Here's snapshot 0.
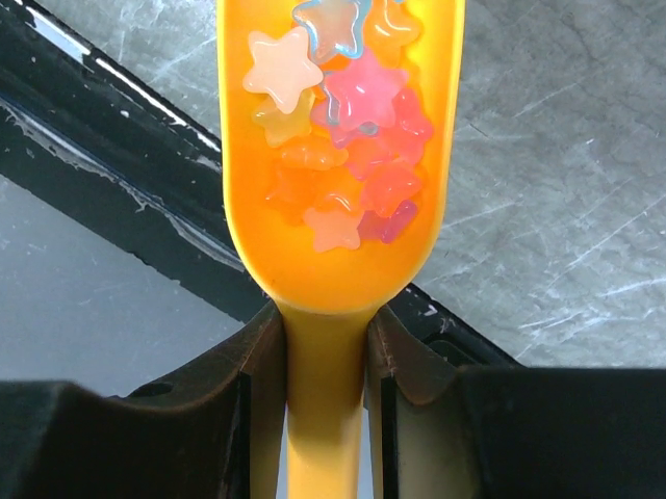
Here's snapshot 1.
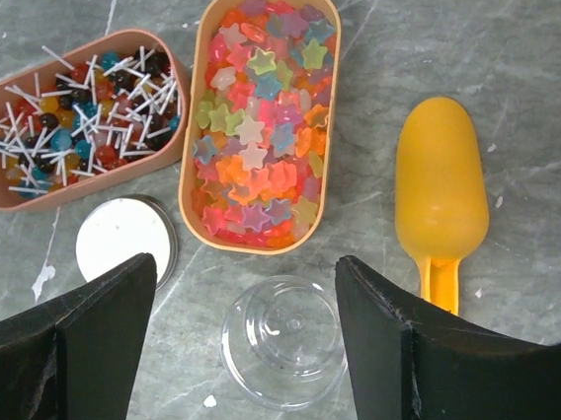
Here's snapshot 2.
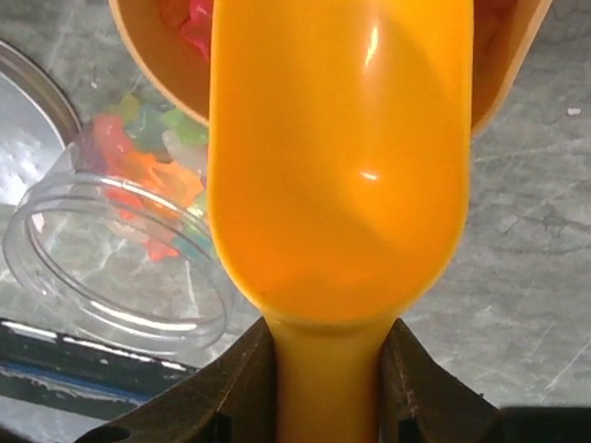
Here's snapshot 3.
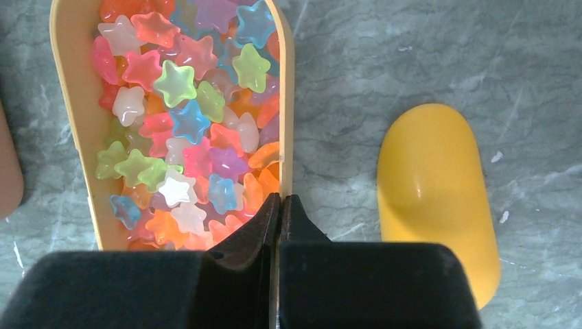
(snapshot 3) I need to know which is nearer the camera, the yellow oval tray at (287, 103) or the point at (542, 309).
The yellow oval tray at (287, 103).
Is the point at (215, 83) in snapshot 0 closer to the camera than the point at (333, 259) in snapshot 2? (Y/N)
N.
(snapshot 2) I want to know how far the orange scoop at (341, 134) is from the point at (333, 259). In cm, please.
2.6 centimeters.
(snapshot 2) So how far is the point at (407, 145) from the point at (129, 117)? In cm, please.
13.9 centimeters.
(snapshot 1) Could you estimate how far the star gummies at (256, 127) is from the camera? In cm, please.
30.5 centimeters.
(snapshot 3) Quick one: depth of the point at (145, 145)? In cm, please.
15.2 centimeters.
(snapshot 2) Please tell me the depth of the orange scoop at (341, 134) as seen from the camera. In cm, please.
12.1 centimeters.
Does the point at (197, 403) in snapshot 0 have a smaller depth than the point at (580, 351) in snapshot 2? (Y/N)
Y.
